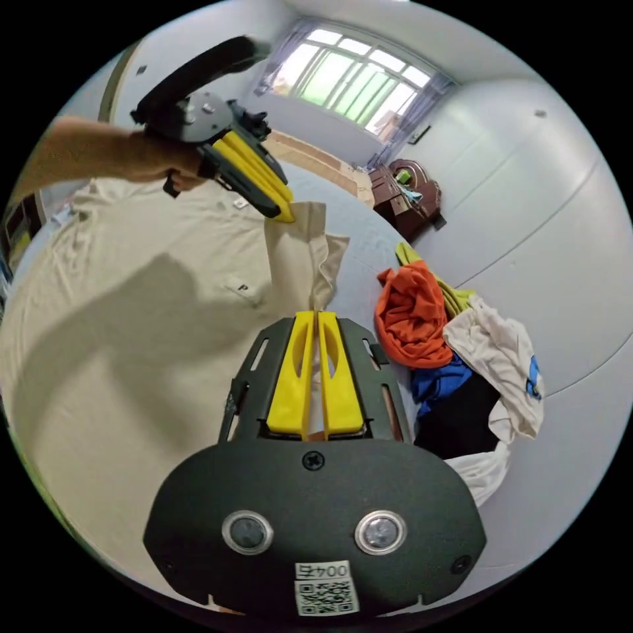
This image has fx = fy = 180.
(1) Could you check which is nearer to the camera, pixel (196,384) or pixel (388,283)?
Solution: pixel (196,384)
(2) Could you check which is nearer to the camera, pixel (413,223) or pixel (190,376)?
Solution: pixel (190,376)
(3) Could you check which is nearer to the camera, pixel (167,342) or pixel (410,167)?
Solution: pixel (167,342)
